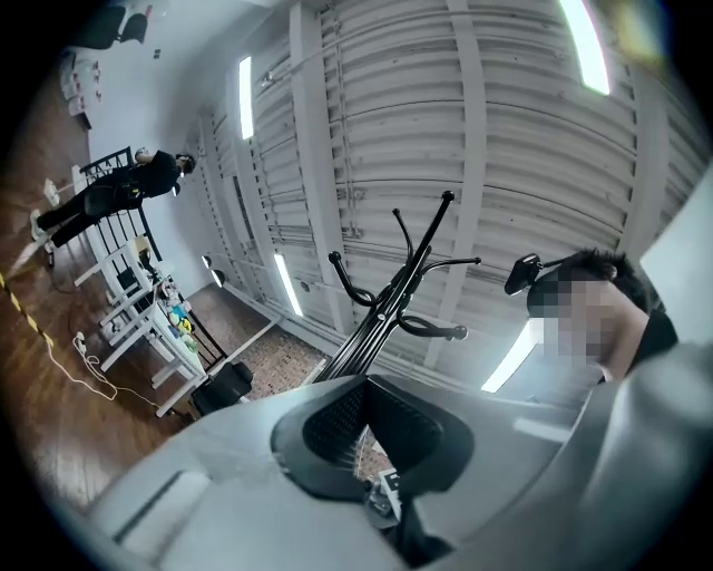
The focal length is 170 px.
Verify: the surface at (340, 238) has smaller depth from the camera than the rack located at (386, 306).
no
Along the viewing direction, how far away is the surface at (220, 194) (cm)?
approximately 340.4 cm
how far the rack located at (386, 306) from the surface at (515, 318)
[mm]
approximately 2213 mm
